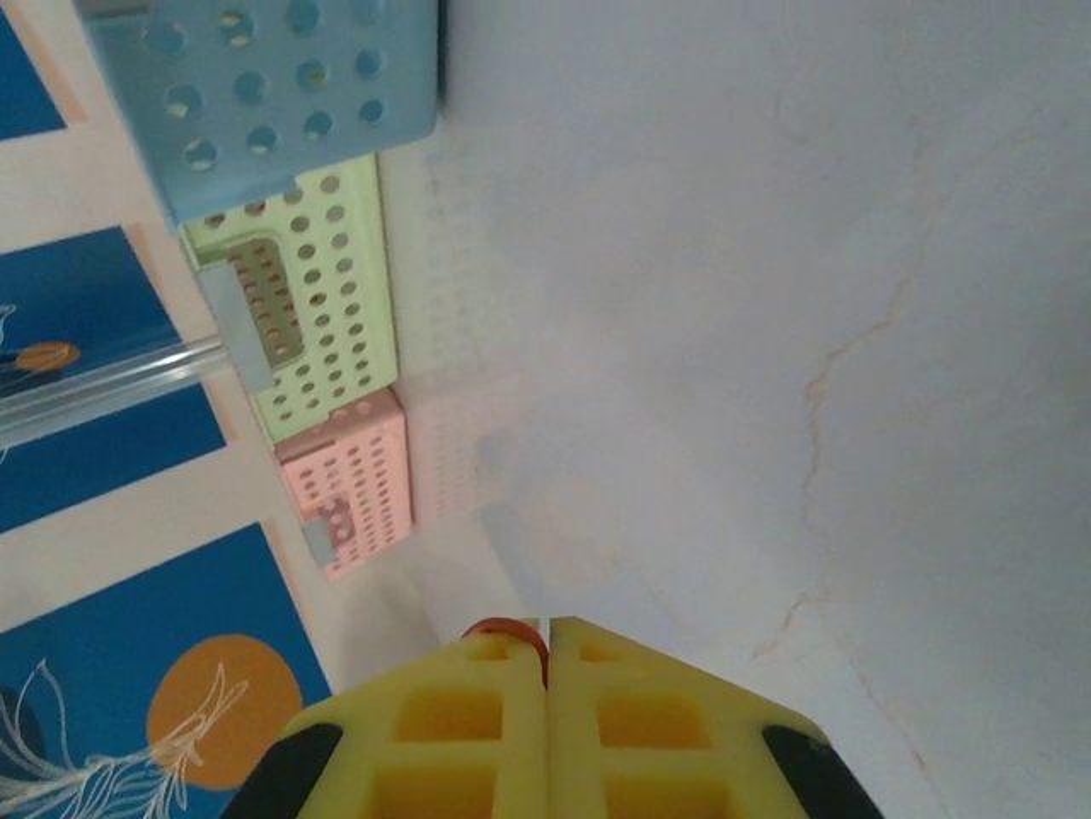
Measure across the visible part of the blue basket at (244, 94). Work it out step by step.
Actual span ~ 8.3 cm
Opposite edges: (123, 111), (435, 111)
Apparent span = 435 - 123 = 312 px
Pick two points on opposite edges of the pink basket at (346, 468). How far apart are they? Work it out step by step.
Actual span ~ 7.7 cm
Opposite edges: (299, 511), (406, 461)
Apparent span = sqrt((406 - 299)**2 + (511 - 461)**2) = 118 px
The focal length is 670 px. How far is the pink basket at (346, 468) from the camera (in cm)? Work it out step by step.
Depth = focal length * actual span / apparent span = 670 * 7.7 / 118 = 43.7 cm
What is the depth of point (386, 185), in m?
0.284
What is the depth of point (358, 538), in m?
0.519
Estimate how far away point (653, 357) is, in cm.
15.5
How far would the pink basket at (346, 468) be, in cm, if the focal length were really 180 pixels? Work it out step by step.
Depth = focal length * actual span / apparent span = 180 * 7.7 / 118 = 11.7 cm
